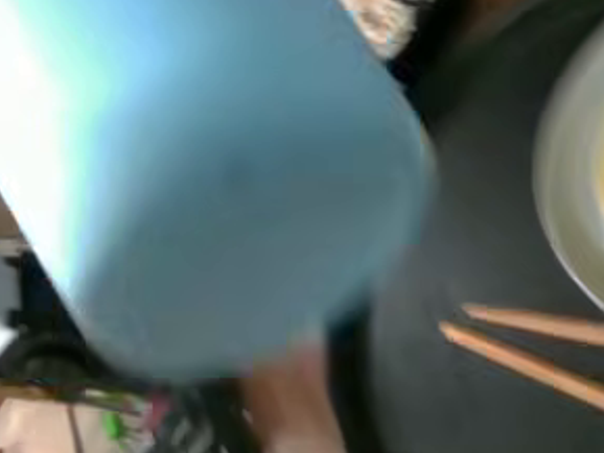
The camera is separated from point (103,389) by 49.6 centimetres.
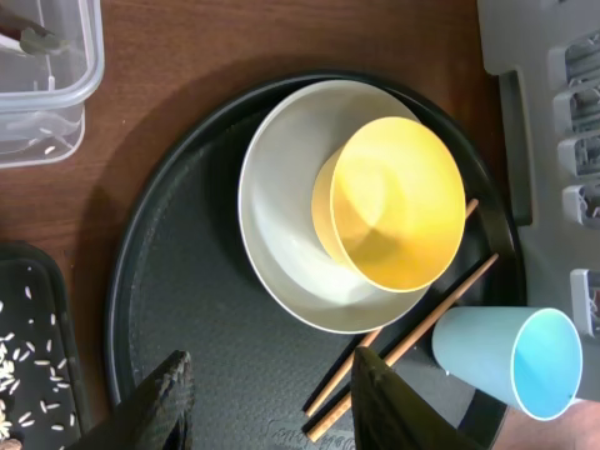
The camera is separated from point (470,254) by 38.8 centimetres.
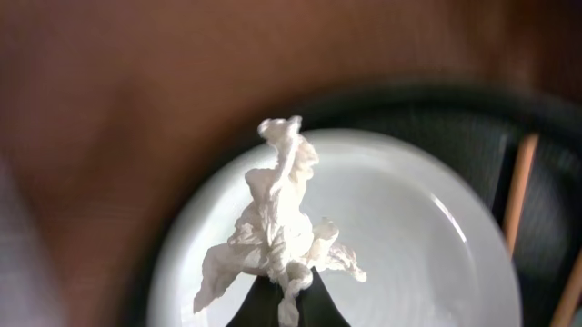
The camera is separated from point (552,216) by 17.5 centimetres.
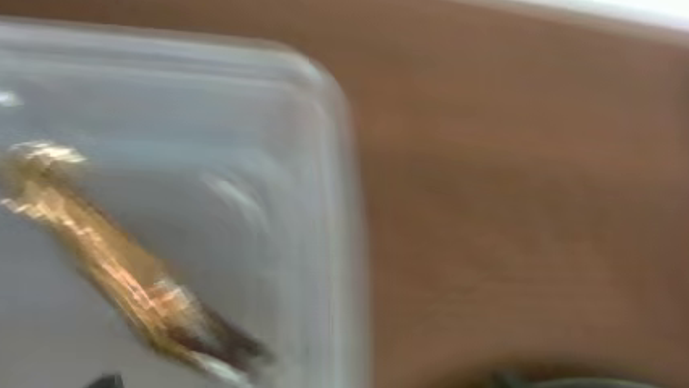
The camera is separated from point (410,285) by 31.5 centimetres.
